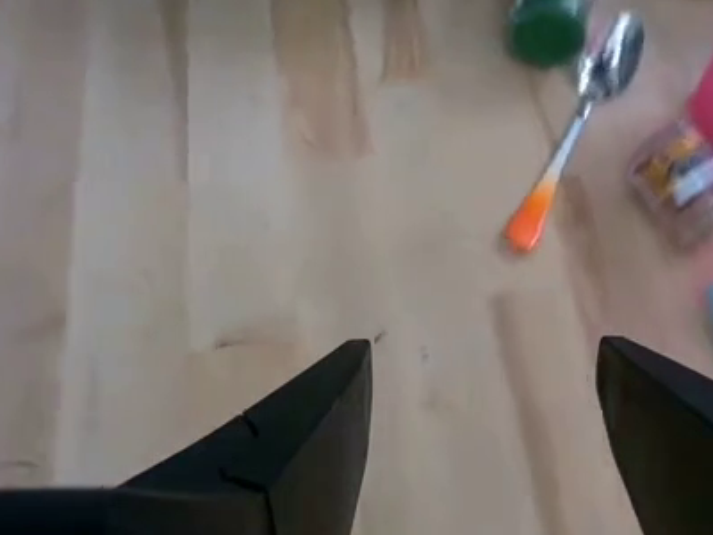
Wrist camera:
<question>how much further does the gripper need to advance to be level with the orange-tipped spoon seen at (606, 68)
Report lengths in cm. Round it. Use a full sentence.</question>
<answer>Projected onto the approach axis, the distance from the fingertips to the orange-tipped spoon seen at (606, 68) comes to 26 centimetres.</answer>
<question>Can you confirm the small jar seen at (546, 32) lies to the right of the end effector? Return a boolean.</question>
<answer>True</answer>
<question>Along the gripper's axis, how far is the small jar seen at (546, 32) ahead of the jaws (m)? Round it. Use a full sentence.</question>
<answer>Along the gripper's pointing direction, the small jar seen at (546, 32) lies ahead of the fingertips by 0.25 metres.</answer>
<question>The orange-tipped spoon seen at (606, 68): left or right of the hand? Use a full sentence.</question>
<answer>Aligning the TCP with the orange-tipped spoon seen at (606, 68) requires a shift to the right.</answer>
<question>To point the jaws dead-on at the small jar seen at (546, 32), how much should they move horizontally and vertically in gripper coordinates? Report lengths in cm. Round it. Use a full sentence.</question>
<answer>In the tool frame, pointing the fingers straight at the small jar seen at (546, 32) calls for a shift of 5 centimetres to the right and 7 centimetres up.</answer>
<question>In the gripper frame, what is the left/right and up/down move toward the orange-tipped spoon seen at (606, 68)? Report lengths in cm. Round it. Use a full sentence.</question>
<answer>The sideways and vertical offset from the gripper's axis to the orange-tipped spoon seen at (606, 68) is 8 centimetres to the right and 5 centimetres up.</answer>
